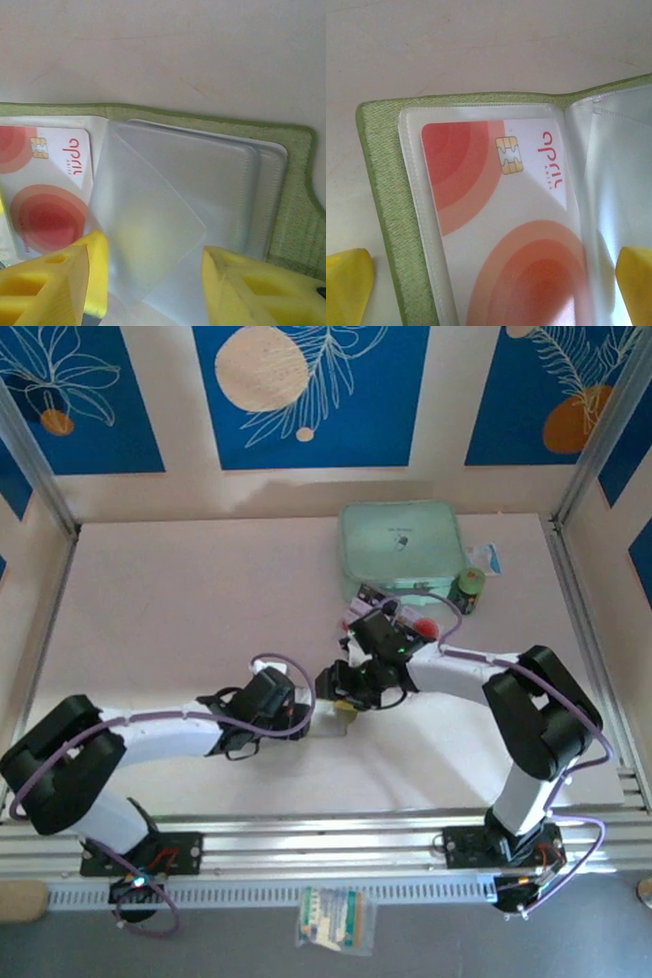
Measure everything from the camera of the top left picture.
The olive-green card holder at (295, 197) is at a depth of 9 cm.
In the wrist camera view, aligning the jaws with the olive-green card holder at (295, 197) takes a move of 5 cm to the right and 2 cm up.
